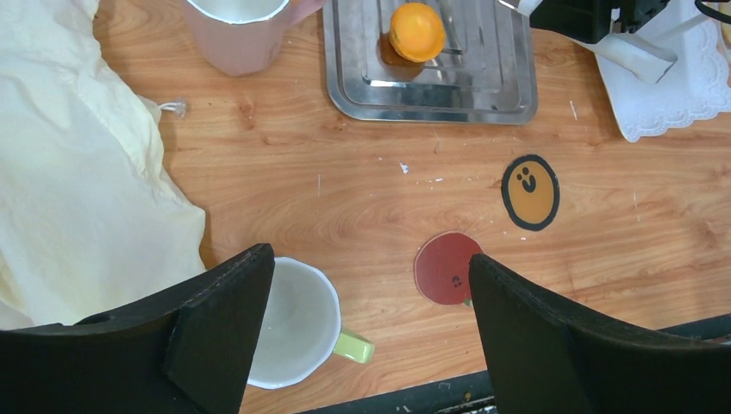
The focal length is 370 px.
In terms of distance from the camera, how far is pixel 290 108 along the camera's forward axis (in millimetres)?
369

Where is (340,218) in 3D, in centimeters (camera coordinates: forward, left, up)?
(37.3, 3.2, -0.8)

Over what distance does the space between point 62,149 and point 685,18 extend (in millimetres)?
757

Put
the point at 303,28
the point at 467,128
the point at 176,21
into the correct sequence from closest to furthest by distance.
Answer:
the point at 176,21, the point at 303,28, the point at 467,128

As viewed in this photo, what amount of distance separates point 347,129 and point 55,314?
0.923 ft

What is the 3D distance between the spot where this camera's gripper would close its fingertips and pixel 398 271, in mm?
242

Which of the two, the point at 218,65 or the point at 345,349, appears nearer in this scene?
the point at 345,349

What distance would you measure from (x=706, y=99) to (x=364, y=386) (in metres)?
0.627

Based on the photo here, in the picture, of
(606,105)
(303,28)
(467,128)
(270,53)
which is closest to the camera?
(270,53)

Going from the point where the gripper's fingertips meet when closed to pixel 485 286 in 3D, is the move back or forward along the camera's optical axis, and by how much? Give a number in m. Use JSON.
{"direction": "back", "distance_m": 0.023}

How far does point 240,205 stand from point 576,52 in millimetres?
465

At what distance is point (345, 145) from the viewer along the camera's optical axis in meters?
0.382

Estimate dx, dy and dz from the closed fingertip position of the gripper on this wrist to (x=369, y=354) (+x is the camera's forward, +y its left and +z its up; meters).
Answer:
(0.120, 0.001, -0.085)

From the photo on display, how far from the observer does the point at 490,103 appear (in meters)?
0.437

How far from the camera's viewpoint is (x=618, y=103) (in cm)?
48.5

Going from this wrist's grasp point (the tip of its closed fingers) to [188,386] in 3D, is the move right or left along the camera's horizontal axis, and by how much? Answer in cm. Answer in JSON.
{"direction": "left", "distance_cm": 4.0}

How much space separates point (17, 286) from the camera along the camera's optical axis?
0.273 meters

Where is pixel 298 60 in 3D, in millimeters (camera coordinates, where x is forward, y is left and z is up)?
(376, 75, 152)

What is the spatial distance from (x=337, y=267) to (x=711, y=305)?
53.7cm

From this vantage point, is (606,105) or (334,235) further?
(606,105)

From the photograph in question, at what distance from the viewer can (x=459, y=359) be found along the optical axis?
0.395 meters

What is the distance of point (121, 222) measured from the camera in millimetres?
289

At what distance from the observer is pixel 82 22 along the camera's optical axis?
0.939ft

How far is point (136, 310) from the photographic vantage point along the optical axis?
8.1 centimetres

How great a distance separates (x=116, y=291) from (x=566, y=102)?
1.726 feet

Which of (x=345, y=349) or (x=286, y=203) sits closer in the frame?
(x=345, y=349)

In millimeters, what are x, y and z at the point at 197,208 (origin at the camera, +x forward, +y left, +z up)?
(319, 150, 2)
